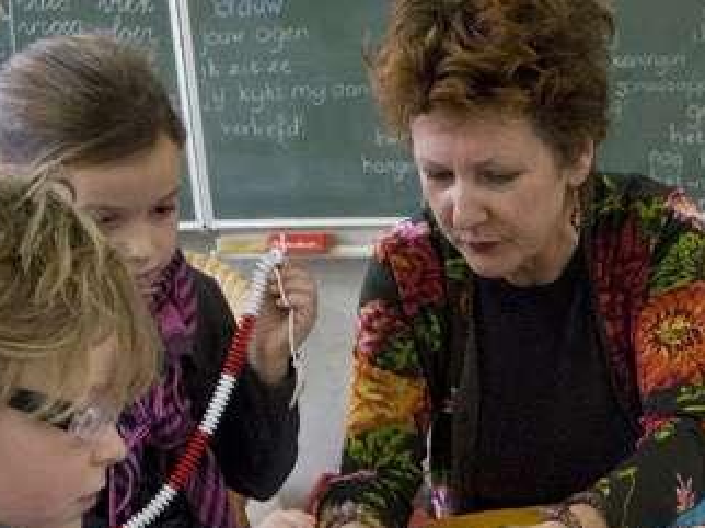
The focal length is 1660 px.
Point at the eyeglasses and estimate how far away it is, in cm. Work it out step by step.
Location: (66, 415)
Edge pixels: (9, 399), (112, 426)
Size in pixels = √((112 − 9)² + (426 − 399)²) = 106 px
True size ≈ 8.0 cm
Depth = focal length × true size ÷ size in pixels = 1660 × 8.0 ÷ 106 = 125.3 cm
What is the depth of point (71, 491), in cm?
126.6
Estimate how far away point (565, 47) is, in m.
1.585
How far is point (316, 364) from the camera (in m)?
3.286
